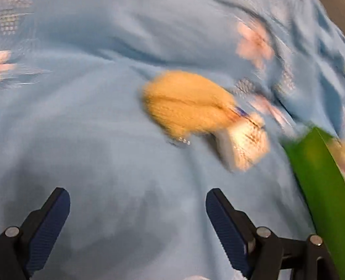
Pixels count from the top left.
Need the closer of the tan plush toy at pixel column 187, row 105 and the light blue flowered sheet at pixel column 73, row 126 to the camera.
light blue flowered sheet
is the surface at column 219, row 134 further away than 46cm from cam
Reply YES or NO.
NO.
